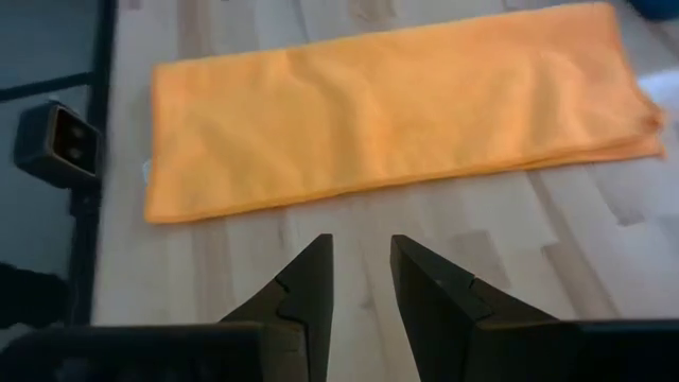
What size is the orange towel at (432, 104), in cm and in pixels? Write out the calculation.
Actual span ~ 39.6 cm
Edges: (154, 144), (634, 76)
Span in the image = sqrt((634 - 154)**2 + (144 - 76)**2) = 485 px
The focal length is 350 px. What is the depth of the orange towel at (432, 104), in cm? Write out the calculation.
Distance = focal length * actual span / span in the image = 350 * 39.6 / 485 = 28.6 cm
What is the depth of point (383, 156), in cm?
26.6
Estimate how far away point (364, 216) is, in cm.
24.9
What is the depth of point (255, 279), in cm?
23.5
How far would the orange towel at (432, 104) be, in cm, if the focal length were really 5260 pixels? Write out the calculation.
Distance = focal length * actual span / span in the image = 5260 * 39.6 / 485 = 429.5 cm
